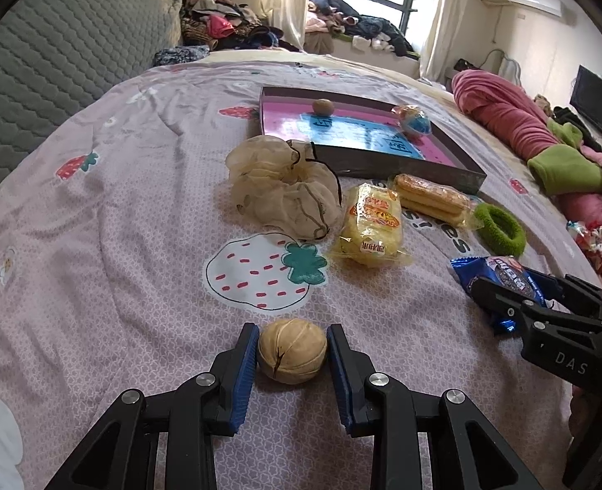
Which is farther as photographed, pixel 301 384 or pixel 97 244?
pixel 97 244

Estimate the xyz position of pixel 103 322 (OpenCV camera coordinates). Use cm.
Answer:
(-11.3, 4.2, 10.9)

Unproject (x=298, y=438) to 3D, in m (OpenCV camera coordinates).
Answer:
(-0.001, 0.084, 0.088)

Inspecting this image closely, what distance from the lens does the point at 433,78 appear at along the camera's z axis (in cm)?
222.8

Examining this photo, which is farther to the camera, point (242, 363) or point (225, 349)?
point (225, 349)

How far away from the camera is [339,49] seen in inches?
83.47

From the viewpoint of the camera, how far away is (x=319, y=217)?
172mm

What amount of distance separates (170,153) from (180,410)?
0.850 ft

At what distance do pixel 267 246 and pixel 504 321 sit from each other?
0.173m

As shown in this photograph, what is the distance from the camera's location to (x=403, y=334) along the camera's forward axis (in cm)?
13.5

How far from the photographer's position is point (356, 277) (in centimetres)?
16.1

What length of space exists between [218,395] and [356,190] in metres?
0.172

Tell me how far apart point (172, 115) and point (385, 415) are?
42.6cm

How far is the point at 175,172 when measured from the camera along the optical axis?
0.702 ft

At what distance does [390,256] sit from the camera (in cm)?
15.0

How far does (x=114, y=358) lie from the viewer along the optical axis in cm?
9.7

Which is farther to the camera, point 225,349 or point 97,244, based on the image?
point 97,244

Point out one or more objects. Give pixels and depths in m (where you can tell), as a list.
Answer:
- beige mesh pouch (285, 188)
- tan walnut (292, 350): 0.099 m
